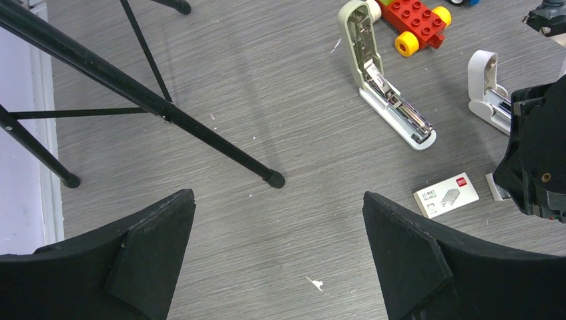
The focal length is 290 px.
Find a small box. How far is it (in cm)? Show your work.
Position in the image: (448, 195)
Edges: (419, 207), (472, 185)
Span in the image = sqrt((472 - 419)^2 + (207 - 185)^2) = 57 px
Actual span ≈ 5.8 cm
Distance = focal length * actual span / span in the image = 290 * 5.8 / 57 = 29.5 cm
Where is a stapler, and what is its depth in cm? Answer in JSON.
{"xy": [490, 103], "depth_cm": 30.4}
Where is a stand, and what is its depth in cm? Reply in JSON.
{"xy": [20, 21], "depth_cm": 16.0}
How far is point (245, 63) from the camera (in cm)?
39.1
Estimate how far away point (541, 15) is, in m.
0.19
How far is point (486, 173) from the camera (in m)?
0.31
